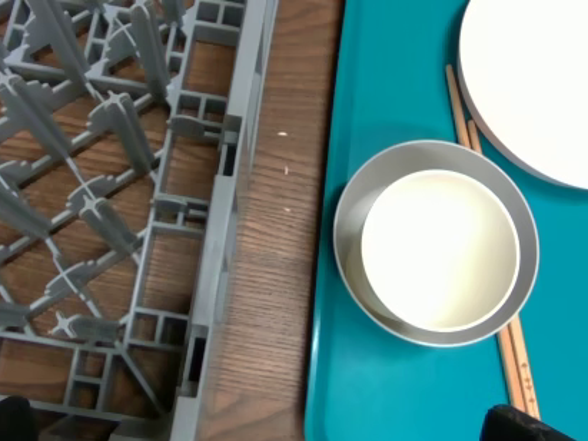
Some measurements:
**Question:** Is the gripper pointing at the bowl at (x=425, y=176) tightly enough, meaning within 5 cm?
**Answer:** No.

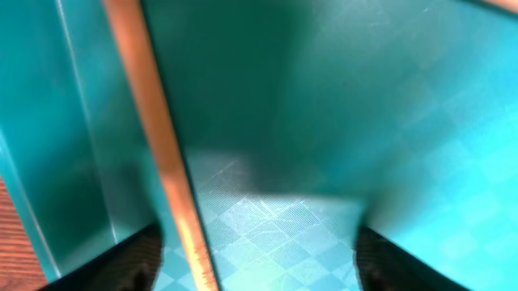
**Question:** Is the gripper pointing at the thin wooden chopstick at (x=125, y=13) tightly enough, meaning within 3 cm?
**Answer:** No.

